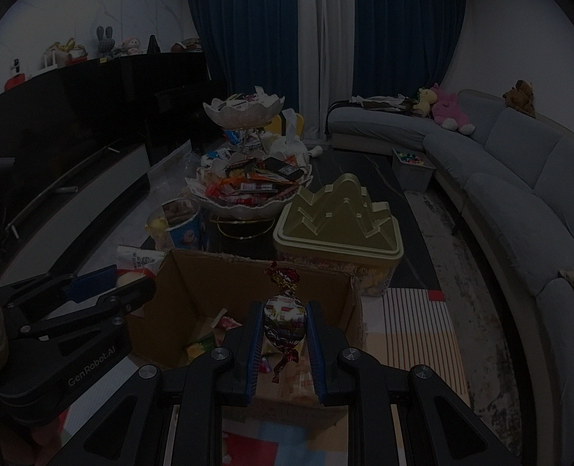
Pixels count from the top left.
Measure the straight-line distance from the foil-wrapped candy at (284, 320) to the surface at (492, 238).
Approximately 107.0 centimeters.
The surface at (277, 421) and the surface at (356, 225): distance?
Approximately 27.7 centimeters.
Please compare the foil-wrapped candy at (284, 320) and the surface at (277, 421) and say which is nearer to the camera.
The foil-wrapped candy at (284, 320).
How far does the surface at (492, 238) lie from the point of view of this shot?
Approximately 74.0 centimeters.
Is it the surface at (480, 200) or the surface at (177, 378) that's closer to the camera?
The surface at (177, 378).
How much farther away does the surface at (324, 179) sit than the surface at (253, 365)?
Approximately 66.5 centimeters.
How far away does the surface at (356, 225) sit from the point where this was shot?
Approximately 33.4 centimeters.
